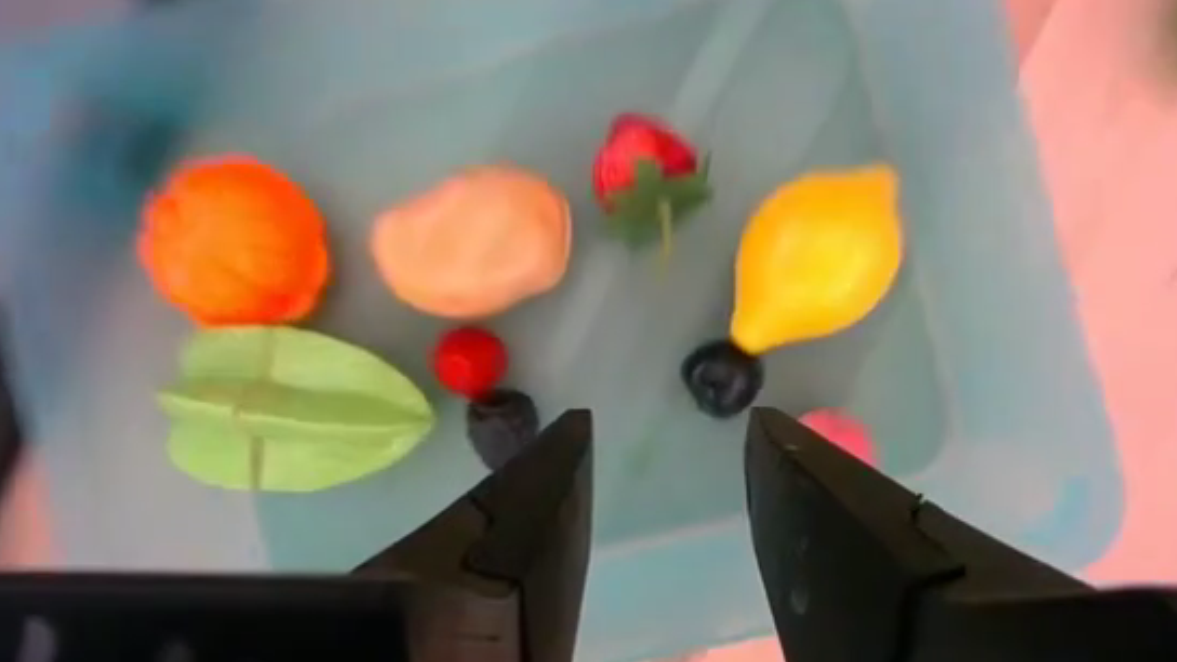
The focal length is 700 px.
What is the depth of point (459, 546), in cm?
6.3
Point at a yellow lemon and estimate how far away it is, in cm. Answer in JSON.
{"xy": [816, 258], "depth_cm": 18.2}
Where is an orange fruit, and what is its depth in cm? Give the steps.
Pixel: (232, 241)
Edge pixels: (137, 244), (327, 237)
Span in the image = √((327 - 137)² + (244 - 237)²) = 190 px
True span ≈ 5.3 cm
Distance from the camera = focal length × true span / span in the image = 700 × 5.3 / 190 = 19.5 cm
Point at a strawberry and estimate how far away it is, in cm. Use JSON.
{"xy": [647, 163], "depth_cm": 19.5}
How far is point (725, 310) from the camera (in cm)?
22.7
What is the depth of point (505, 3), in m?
0.223
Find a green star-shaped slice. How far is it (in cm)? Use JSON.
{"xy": [293, 407], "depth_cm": 19.6}
